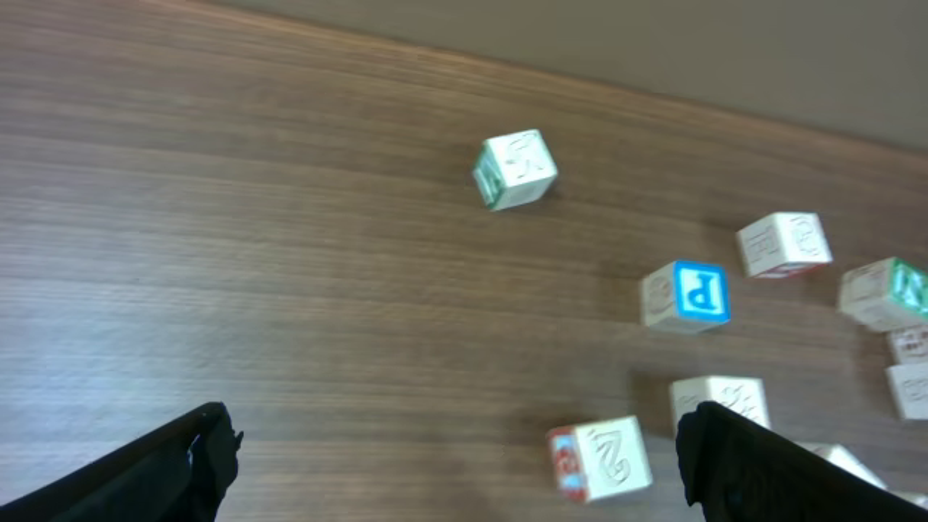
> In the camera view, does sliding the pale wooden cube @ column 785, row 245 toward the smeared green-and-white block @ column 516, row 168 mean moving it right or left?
Left.
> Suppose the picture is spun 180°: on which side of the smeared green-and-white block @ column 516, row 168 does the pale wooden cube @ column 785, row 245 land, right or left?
Left.
